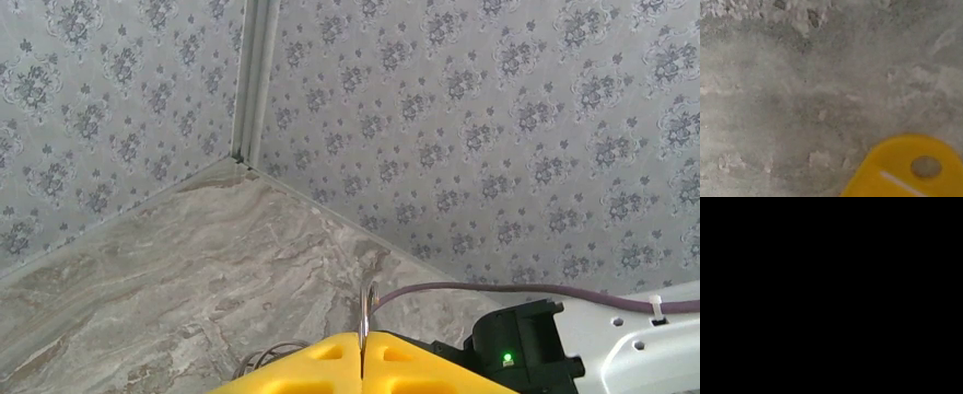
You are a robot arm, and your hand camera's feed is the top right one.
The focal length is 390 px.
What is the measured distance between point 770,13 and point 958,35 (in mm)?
34

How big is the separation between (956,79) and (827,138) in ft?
0.094

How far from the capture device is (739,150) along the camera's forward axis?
0.090m

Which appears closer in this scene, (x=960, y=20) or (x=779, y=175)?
(x=960, y=20)

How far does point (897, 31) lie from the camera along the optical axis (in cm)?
7.1

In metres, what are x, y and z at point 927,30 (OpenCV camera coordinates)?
(0.016, -0.012, 0.069)

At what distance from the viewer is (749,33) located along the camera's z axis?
0.254 ft

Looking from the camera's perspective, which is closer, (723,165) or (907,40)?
(907,40)

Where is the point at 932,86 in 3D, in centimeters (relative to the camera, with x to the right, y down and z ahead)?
(1.8, -0.2, 7.3)

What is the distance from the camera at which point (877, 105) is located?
0.077 metres

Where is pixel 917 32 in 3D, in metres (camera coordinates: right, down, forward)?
(0.015, -0.011, 0.070)

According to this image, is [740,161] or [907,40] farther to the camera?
[740,161]

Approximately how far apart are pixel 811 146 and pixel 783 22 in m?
0.027

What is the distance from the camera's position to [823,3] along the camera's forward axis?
0.072m

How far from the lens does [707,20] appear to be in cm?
7.9

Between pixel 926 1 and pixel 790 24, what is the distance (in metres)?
0.025

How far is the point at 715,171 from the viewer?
0.095 meters

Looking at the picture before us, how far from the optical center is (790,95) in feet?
0.265

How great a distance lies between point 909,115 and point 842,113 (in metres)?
0.013

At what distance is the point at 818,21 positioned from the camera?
73 mm
